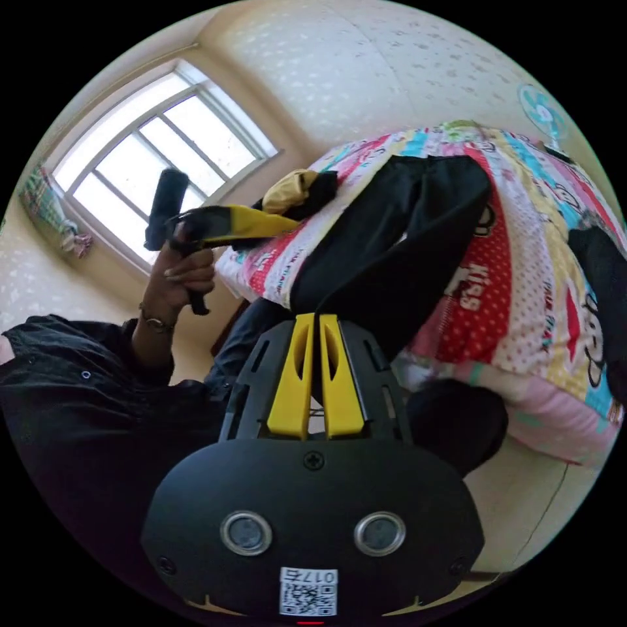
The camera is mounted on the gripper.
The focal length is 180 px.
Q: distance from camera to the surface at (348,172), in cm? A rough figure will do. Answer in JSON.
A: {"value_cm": 79}
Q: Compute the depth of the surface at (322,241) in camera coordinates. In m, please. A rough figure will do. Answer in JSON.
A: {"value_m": 0.54}
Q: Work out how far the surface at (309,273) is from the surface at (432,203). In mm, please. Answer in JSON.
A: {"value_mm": 389}
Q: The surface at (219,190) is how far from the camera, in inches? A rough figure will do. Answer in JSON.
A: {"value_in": 52}
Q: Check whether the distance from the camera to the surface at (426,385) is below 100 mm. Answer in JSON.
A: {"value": false}
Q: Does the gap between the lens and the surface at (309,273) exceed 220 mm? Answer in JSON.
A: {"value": true}
